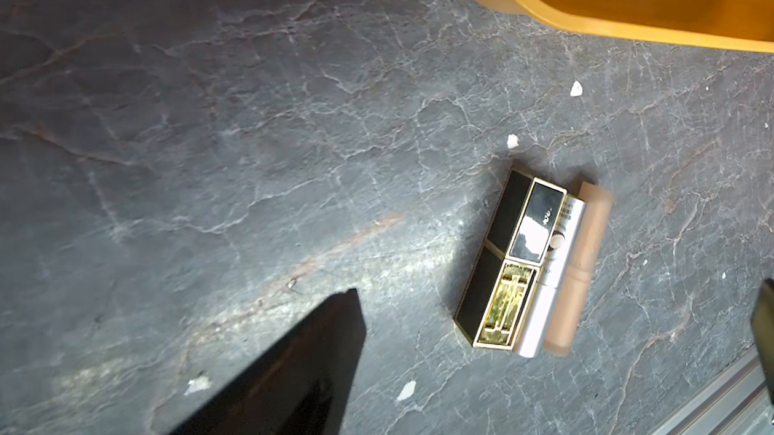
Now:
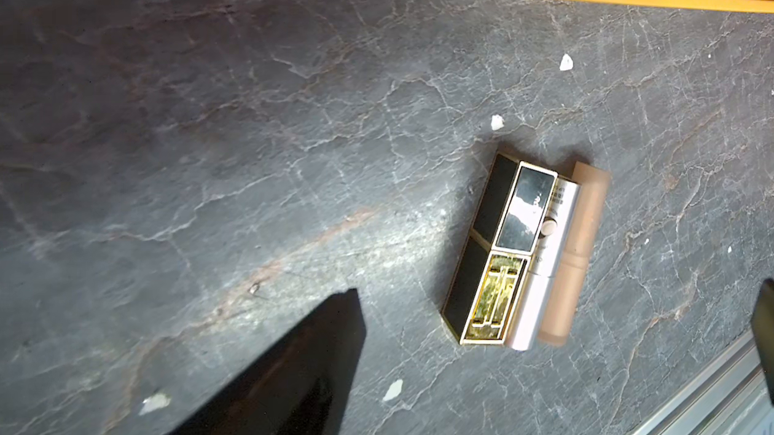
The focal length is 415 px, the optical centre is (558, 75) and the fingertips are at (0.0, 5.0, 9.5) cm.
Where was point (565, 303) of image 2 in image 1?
[569, 315]
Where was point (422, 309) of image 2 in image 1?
[437, 314]
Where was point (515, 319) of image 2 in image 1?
[523, 327]
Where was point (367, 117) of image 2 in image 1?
[400, 130]
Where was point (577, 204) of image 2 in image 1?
[583, 221]
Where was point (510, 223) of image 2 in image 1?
[523, 235]
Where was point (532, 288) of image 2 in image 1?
[540, 298]
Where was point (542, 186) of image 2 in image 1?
[552, 202]
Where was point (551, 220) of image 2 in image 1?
[559, 235]
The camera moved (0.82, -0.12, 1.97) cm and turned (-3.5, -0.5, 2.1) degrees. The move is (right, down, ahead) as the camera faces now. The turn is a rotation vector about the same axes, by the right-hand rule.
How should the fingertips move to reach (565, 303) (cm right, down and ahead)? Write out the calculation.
Same point in image 1: (569, 315)
Lens distortion: small
With the camera's turn undone = (569, 315) rotated by (3.5, 0.5, -2.1) degrees = (580, 282)
Disparity in y = 282 − 303 = -21 px
Pixels from centre = 282 − 75 = 207 px
Depth = (focal length × move down − pixels from centre × move ahead) / disparity = (415 × (-0.12) − 207 × 1.97) / (-21) = (-49.8 − 407.79) / (-21) = -457.59 / (-21) = 21.8 cm
Right of the camera ≈ 0.3 cm
Down from the camera ≈ 11.2 cm
From the fingertips = (right, down, depth) − fingertips = (0.3, 11.2, 21.8) − (0.0, 5.0, 9.5) = (0.3, 6.2, 12.3) cm
Would the fingertips close on that exact spot? no
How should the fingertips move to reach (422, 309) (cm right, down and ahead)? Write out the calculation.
Same point in image 1: (437, 314)
Lens distortion: small
With the camera's turn undone = (437, 314) rotated by (3.5, 0.5, -2.1) degrees = (453, 285)
Disparity in x = 453 − 422 = 31 px
Pixels from centre = 453 − 558 = -105 px
Depth = (focal length × move right − pixels from centre × move ahead) / disparity = (415 × 0.82 − (-105) × 1.97) / 31 = (340.3 − (-206.85)) / 31 = 547.15 / 31 = 17.6 cm
Right of the camera ≈ -5.8 cm
Down from the camera ≈ 9.3 cm
From the fingertips = (right, down, depth) − fingertips = (-5.8, 9.3, 17.6) − (0.0, 5.0, 9.5) = (-5.8, 4.3, 8.1) cm
Would the fingertips close on that exact spot? no
